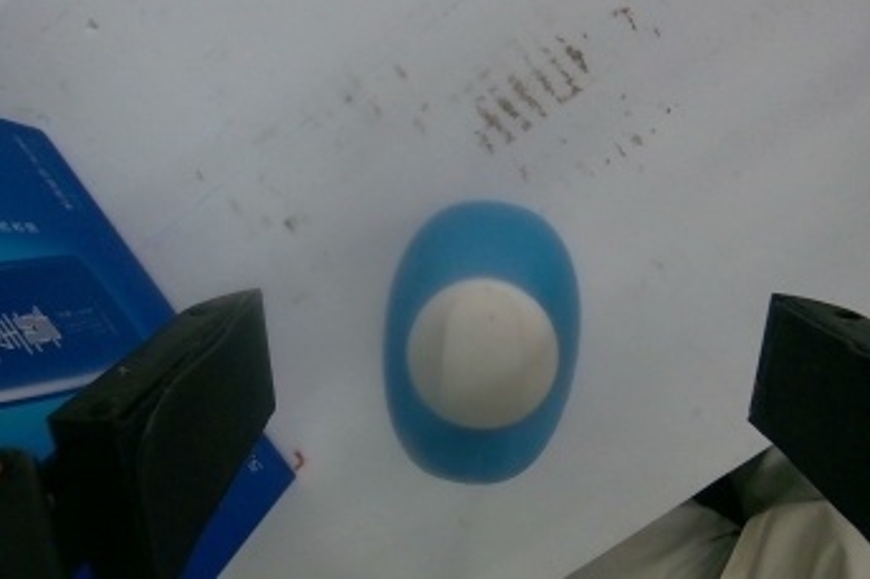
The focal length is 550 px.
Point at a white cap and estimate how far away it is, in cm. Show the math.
Location: (484, 352)
Endpoints: (408, 353), (557, 353)
Size in the image = 557 - 408 = 149 px
True size ≈ 3.4 cm
Depth = focal length · true size / size in the image = 550 · 3.4 / 149 = 12.6 cm
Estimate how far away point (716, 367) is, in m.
0.304
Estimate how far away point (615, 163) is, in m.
0.297
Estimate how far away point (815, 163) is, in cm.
29.3
